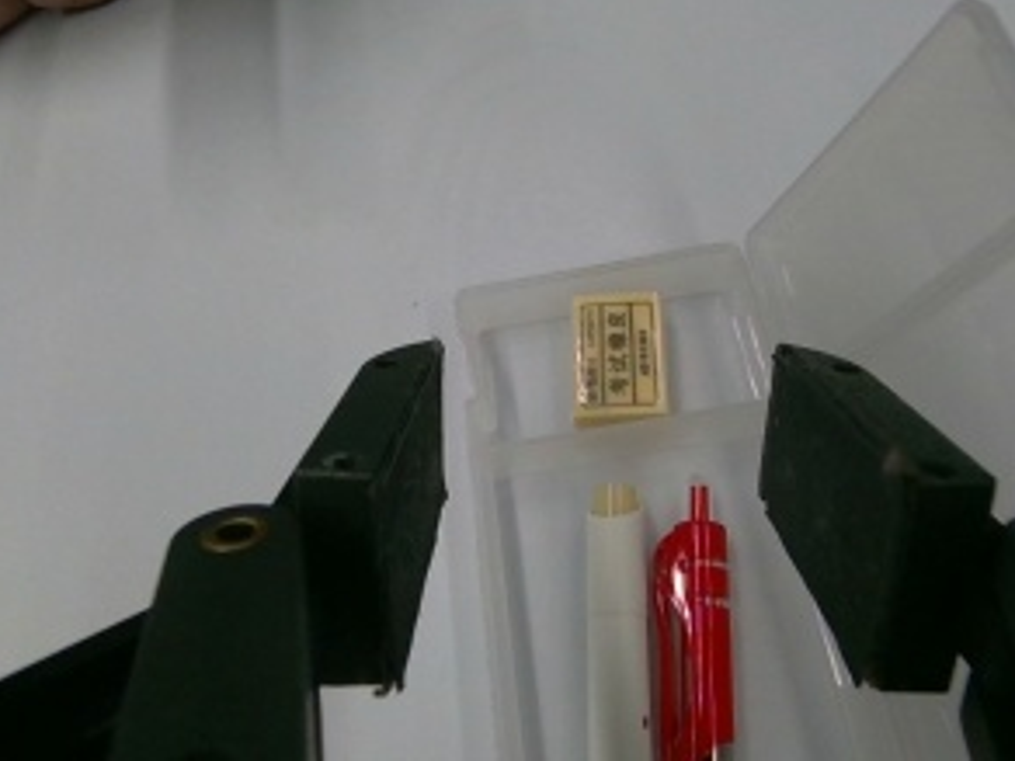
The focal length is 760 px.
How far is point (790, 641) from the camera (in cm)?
16.0
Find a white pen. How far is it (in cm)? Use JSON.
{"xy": [613, 620], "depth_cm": 15.7}
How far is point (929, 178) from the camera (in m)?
0.129
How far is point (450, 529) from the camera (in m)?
0.180
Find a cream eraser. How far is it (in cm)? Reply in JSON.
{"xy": [616, 356], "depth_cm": 18.0}
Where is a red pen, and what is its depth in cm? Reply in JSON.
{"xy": [693, 620], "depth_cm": 15.4}
